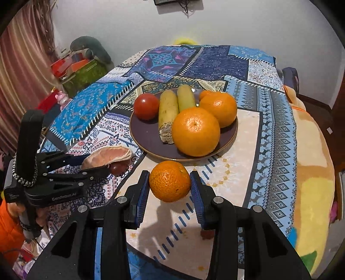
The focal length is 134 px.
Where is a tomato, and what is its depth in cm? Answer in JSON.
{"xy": [146, 106], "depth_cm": 22.6}
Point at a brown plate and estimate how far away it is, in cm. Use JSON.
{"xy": [148, 138], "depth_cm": 22.2}
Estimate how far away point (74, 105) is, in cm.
33.2
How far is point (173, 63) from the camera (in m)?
0.427
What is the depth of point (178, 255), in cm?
11.4
